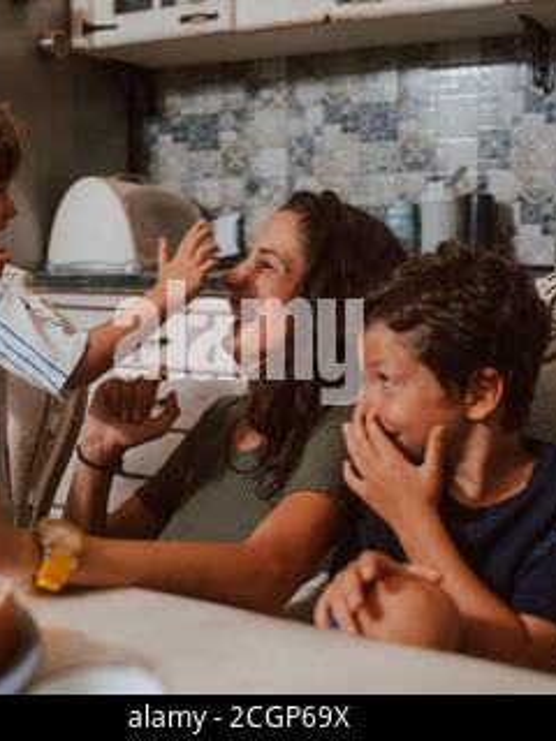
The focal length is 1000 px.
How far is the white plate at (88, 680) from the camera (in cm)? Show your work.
Opposite edges: (29, 689), (165, 689)
Real span ≈ 8.6 cm
Span in pixels = 165 − 29 = 136 px
Distance from the camera = focal length × real span ÷ span in pixels = 1000 × 8.6 ÷ 136 = 63.2 cm
